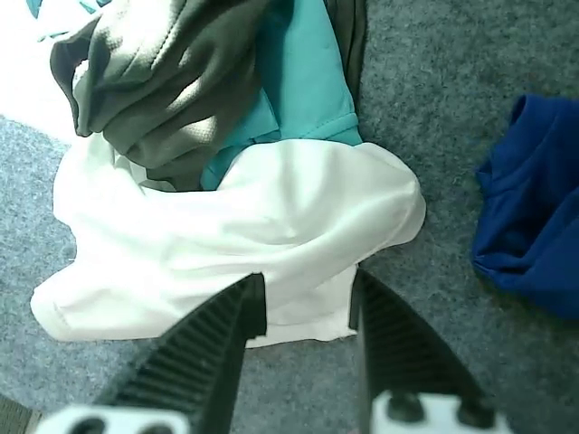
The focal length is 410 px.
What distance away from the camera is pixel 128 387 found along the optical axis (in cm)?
8.3

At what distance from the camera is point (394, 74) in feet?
0.827

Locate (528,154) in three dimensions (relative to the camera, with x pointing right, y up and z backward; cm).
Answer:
(13.0, 3.5, -22.1)

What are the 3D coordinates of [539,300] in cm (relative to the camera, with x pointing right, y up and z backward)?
(14.2, -4.6, -23.1)

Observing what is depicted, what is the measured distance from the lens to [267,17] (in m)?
0.226

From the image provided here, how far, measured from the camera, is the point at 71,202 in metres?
0.206

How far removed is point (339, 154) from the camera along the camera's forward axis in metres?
0.217

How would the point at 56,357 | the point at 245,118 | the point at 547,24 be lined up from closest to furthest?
1. the point at 245,118
2. the point at 547,24
3. the point at 56,357

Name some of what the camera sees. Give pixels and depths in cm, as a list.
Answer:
- white shirt [225, 217]: 19.0 cm
- teal shirt [304, 82]: 22.7 cm
- dark grey shirt [162, 64]: 16.9 cm
- blue shirt [534, 207]: 22.7 cm

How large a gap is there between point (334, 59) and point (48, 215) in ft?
0.716

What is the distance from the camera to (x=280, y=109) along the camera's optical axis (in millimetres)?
232

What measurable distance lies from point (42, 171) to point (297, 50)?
0.192 metres

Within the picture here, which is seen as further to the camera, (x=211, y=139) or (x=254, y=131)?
(x=254, y=131)

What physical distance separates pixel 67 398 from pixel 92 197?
171 mm

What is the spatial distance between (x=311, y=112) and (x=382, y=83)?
0.188ft

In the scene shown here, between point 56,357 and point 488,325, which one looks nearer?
point 488,325

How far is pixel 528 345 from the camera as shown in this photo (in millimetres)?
253

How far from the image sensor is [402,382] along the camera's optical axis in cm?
8.4
